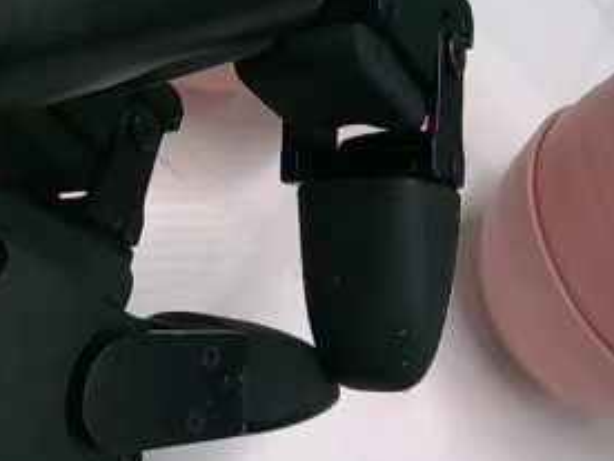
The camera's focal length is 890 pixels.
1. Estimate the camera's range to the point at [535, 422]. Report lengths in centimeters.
31.4
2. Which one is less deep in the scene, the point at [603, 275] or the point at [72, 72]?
point at [72, 72]
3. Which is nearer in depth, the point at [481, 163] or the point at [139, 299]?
point at [139, 299]
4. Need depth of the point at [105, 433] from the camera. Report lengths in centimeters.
10.2
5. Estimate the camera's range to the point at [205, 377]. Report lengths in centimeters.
11.7
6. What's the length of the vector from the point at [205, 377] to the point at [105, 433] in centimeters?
1.9
